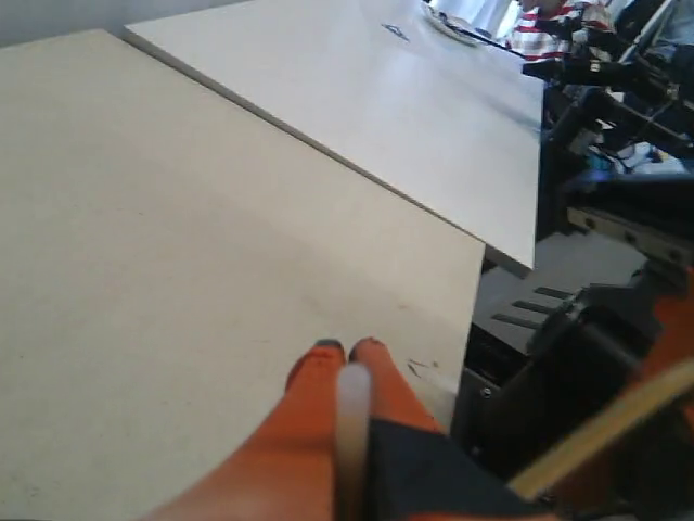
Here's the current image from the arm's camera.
Tell me the distance from the viewpoint to the surface at (402, 99). Measure in mm.
Answer:
1154 millimeters
Report the point-to-point distance between the surface at (80, 141) and the surface at (538, 428). Measure in mm.
Answer:
551 millimeters
which is nearer, the surface at (384, 430) or the surface at (538, 428)
Answer:
The surface at (384, 430)
Please identify which of the surface at (80, 141) and the surface at (269, 470) is nearest the camera.
Answer:
The surface at (269, 470)
How far does the surface at (611, 369) lie from the point of view of this shot, in mm?
Answer:
379 millimeters
Estimate the camera's range to the surface at (166, 277). Measure in mm.
Answer:
508 millimeters
The surface at (166, 277) from the surface at (611, 369), distance, in mm?
Answer:
384 millimeters
